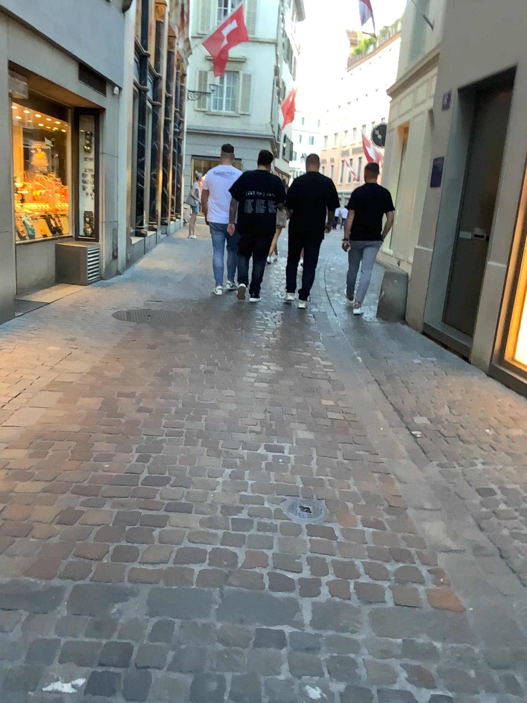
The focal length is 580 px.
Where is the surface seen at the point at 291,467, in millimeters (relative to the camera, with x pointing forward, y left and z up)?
(2859, -139, -602)

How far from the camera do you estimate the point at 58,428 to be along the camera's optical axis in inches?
122

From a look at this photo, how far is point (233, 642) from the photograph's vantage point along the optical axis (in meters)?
1.70

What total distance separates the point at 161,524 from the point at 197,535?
156 millimetres

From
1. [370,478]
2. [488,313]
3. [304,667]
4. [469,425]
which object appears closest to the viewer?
[304,667]

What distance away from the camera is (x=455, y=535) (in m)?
2.39

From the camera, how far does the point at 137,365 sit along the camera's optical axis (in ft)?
14.1

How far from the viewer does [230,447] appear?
301cm

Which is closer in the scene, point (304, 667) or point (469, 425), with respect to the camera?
point (304, 667)

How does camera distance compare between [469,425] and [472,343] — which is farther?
[472,343]

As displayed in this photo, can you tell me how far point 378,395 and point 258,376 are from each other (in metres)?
0.86

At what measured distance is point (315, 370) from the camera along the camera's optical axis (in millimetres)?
4445

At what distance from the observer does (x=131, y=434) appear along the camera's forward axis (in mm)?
3074

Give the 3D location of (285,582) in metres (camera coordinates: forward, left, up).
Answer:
(1.99, -0.08, -0.81)

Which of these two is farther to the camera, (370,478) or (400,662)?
(370,478)

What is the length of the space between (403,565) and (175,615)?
2.84 feet

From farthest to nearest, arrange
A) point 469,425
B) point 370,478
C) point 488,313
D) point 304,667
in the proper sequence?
point 488,313 → point 469,425 → point 370,478 → point 304,667

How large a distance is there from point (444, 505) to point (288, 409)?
3.99 feet

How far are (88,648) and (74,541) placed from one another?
0.54 m

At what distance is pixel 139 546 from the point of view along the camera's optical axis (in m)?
2.11

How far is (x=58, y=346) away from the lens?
4727mm

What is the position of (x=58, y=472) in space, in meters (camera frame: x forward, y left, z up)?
(2.62, 0.92, -0.58)

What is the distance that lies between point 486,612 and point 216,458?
1.38 meters
